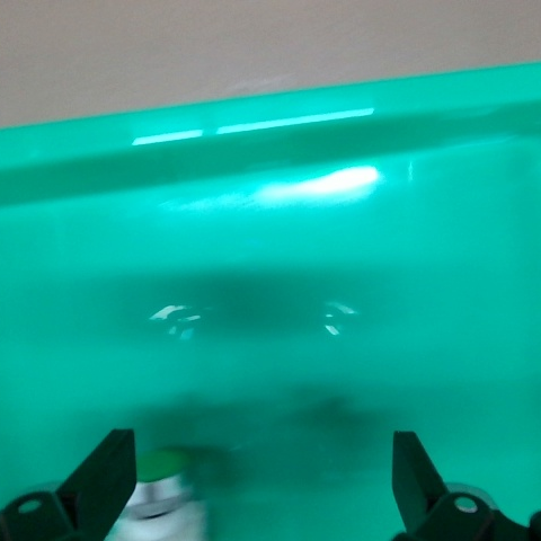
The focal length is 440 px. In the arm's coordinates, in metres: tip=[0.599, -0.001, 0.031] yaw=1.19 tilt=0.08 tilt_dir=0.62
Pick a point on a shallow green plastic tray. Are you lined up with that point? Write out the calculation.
Shallow green plastic tray: at (268, 282)
Spot straight below the gripper: (265, 398)
Gap right in the picture ~ 0.003 m
Gap up in the picture ~ 0.054 m
Picture right, in the arm's axes = (cos(yaw), sin(yaw)) = (cos(1.19), sin(1.19)) = (0.372, 0.928)
Picture up, in the arm's axes = (-sin(yaw), cos(yaw)) = (-0.928, 0.372)
Move = gap right * picture right + gap up * picture up = 0.003 * (0.372, 0.928) + 0.054 * (-0.928, 0.372) = (-0.049, 0.023) m
Target = tip + move = (0.599, -0.001) + (-0.049, 0.023) = (0.550, 0.022) m
Distance to move = sqrt((-0.049)**2 + 0.023**2) = 0.054 m
Lined up (within 0.02 m)? 0.054 >= 0.02, so no
